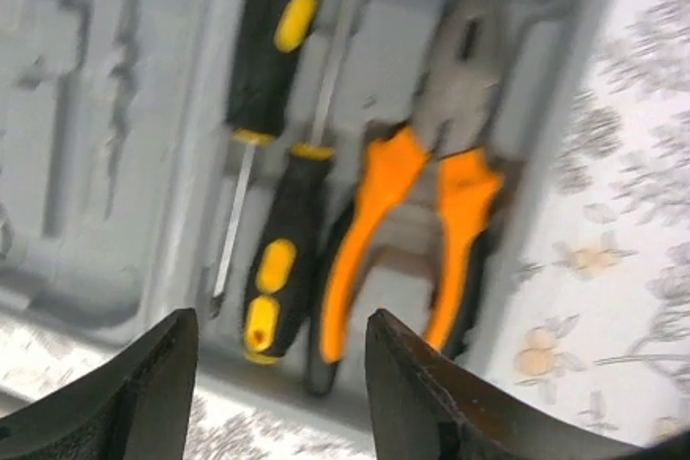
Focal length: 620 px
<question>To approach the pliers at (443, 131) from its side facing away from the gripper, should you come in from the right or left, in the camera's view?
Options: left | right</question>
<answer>right</answer>
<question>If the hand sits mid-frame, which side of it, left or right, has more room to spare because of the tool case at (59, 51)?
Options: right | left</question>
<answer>right</answer>
